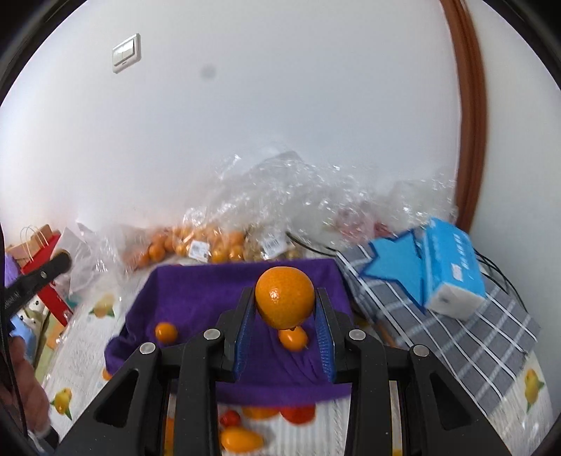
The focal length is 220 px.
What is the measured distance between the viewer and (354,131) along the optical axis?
390 millimetres

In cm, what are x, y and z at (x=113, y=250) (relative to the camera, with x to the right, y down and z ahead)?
(-31.6, 2.2, 30.6)

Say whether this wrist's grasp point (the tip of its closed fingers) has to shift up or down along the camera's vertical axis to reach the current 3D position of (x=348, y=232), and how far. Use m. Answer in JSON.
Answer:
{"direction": "up", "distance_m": 0.048}

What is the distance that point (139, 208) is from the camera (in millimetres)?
481

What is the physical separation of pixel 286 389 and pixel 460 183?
1.919ft

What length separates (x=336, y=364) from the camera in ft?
0.22

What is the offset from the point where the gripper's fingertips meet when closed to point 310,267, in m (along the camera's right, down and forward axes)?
(0.039, 0.008, 0.200)

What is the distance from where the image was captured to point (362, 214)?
40.2 centimetres

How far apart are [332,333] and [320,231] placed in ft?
1.06

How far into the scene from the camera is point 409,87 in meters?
0.32

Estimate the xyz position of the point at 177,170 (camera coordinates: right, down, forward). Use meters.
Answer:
(-0.245, -0.156, 0.432)

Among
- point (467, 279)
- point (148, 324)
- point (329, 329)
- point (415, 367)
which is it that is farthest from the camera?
point (148, 324)

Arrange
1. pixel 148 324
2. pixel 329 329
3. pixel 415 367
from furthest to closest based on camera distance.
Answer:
pixel 148 324, pixel 329 329, pixel 415 367

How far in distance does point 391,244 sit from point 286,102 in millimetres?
327

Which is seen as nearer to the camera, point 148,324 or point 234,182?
point 148,324

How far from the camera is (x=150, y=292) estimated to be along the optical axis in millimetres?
320

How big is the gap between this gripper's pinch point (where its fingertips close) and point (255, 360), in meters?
0.16

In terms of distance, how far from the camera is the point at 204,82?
332 mm

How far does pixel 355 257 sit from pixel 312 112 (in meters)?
0.29

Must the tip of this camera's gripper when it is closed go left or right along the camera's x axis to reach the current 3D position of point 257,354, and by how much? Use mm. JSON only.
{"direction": "left", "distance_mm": 35}

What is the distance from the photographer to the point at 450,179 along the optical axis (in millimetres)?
421

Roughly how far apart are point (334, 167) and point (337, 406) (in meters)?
0.41

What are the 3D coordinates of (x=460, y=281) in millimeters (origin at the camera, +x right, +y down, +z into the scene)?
(219, 54, 198)

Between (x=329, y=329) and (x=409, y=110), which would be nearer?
(x=329, y=329)

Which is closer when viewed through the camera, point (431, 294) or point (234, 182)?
point (431, 294)

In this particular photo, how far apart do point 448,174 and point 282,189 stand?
0.43 m

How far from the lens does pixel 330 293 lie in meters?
0.29
